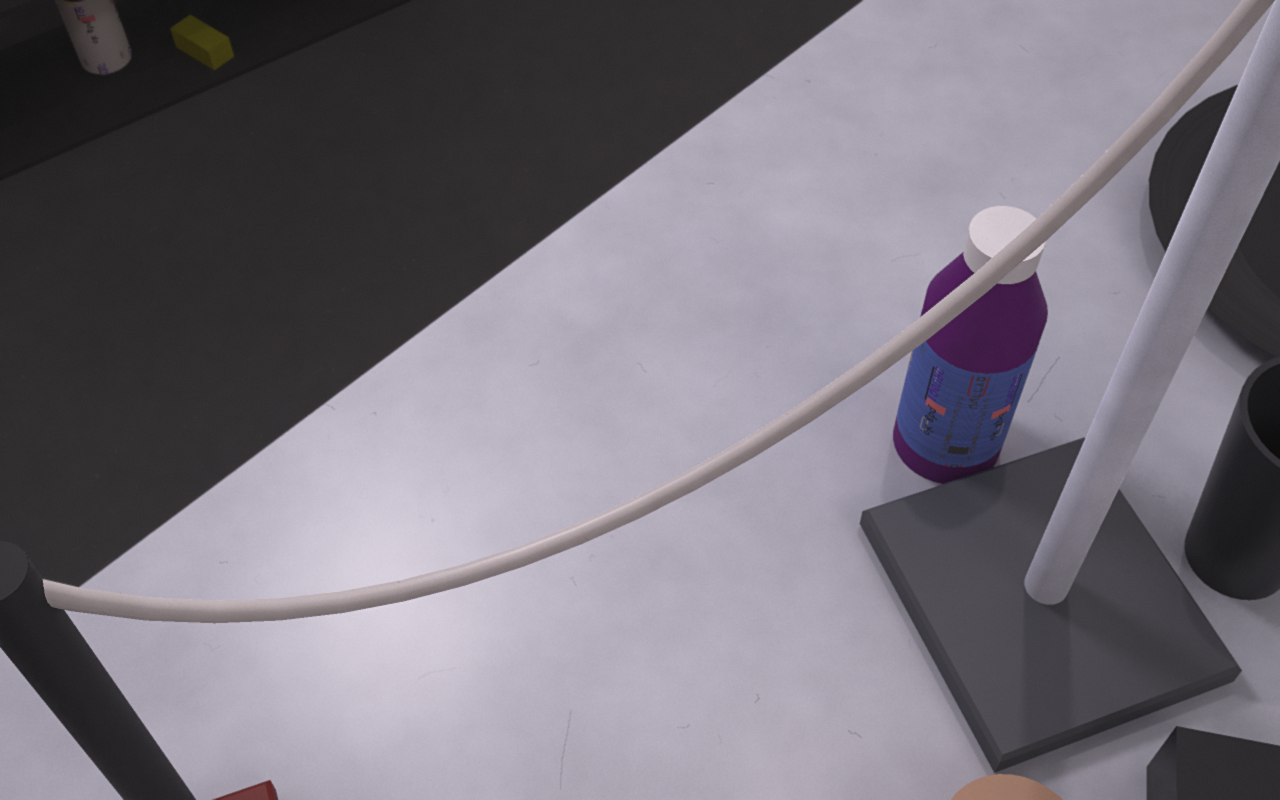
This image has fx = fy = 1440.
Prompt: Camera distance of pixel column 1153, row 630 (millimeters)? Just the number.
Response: 607

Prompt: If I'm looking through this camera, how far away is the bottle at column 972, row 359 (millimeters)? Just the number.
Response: 593

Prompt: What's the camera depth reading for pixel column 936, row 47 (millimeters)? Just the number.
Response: 848

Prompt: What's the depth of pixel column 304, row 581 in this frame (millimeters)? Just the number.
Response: 639

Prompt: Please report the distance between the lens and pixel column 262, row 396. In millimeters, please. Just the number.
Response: 1736

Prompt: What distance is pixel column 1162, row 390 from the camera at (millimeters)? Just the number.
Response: 492

